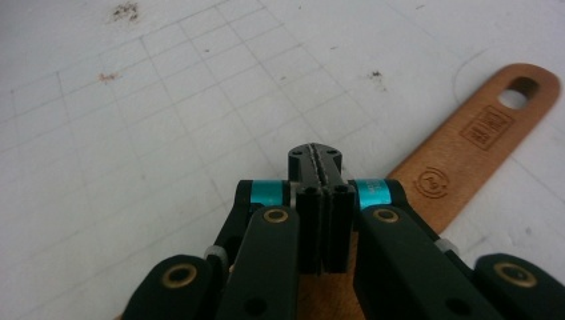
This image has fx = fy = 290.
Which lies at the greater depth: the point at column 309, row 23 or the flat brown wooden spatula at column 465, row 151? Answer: I'd go with the point at column 309, row 23.
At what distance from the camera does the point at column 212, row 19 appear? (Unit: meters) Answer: It's about 0.170 m away.
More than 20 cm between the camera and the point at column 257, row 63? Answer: No
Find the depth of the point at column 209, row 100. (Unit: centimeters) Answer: Roughly 13.9 cm from the viewpoint.
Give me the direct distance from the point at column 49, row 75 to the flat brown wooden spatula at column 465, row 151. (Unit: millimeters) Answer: ~210 mm
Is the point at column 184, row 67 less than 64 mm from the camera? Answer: No
